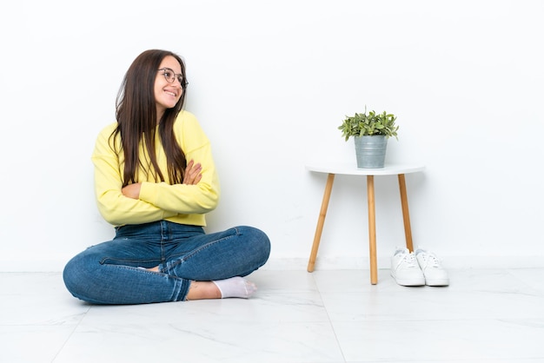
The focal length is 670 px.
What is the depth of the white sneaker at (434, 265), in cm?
193.1
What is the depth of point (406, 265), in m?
1.935
